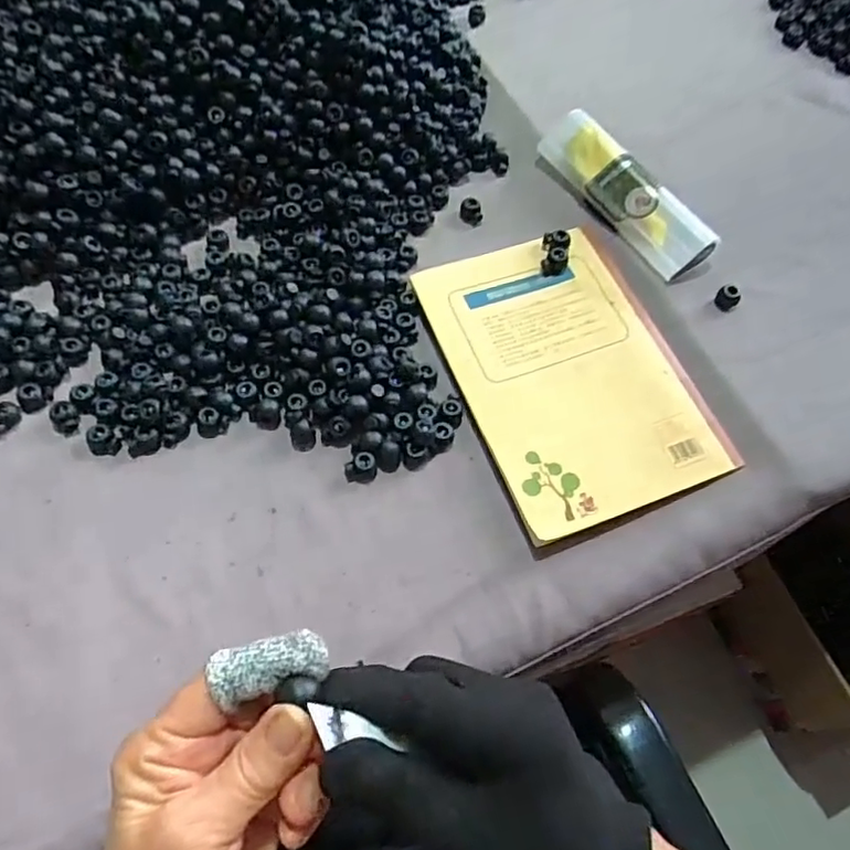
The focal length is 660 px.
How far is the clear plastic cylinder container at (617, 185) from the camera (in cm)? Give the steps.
Edges: (555, 123), (697, 266)
Real size ≈ 14.6 cm
Size in pixels = √((697 - 555)² + (266 - 123)²) = 202 px
Distance = focal length × real size / size in pixels = 660 × 14.6 / 202 = 47.7 cm
